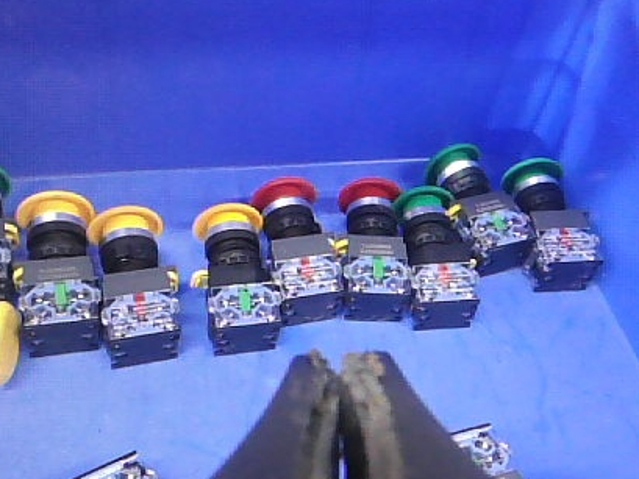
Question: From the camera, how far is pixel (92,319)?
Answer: Pixel (92,319) sits about 36.7 centimeters away.

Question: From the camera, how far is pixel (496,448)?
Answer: Pixel (496,448) sits about 34.6 centimeters away.

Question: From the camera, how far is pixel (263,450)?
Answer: Pixel (263,450) sits about 8.7 centimeters away.

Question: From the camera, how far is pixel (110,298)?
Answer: Pixel (110,298) sits about 37.3 centimeters away.

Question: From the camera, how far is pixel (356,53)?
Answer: Pixel (356,53) sits about 42.8 centimeters away.

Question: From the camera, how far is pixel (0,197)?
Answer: Pixel (0,197) sits about 41.0 centimeters away.

